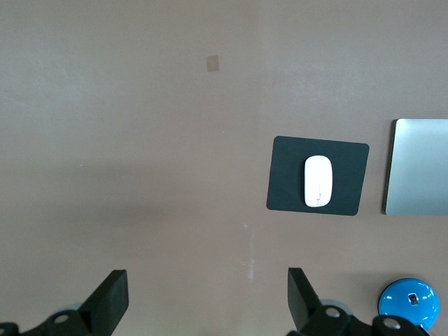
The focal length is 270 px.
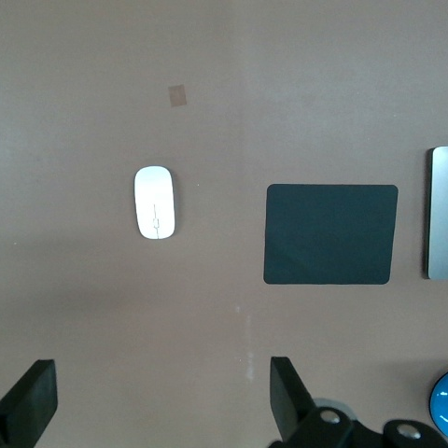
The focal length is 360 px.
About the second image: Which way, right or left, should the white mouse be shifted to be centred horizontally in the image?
Right
